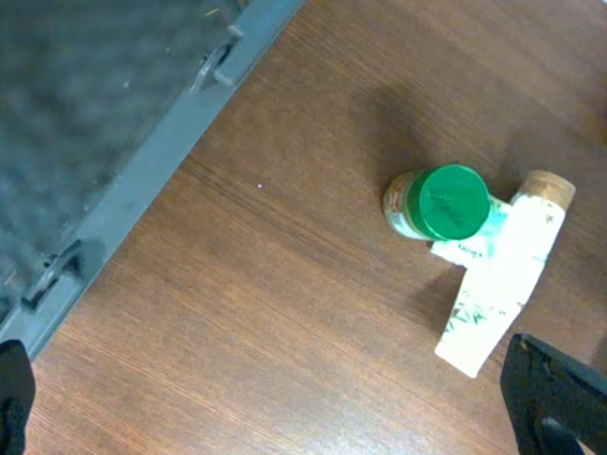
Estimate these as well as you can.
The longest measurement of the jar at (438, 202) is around 3.7 inches.
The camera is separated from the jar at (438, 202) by 16.0 inches.
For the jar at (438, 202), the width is 2.4 inches.
